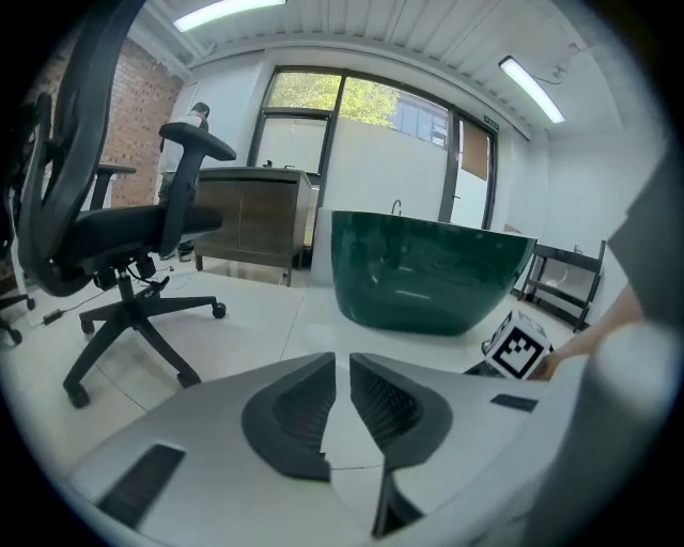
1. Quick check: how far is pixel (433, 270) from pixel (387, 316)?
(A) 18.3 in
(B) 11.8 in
A
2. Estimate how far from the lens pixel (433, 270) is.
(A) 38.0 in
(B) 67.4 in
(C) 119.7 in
A
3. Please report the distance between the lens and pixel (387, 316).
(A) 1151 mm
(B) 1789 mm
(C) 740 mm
A
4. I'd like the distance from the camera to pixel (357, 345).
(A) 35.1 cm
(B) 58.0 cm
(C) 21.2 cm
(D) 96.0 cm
D
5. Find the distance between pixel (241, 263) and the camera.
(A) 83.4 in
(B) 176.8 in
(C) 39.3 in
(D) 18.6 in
A
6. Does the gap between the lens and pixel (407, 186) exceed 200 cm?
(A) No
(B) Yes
B
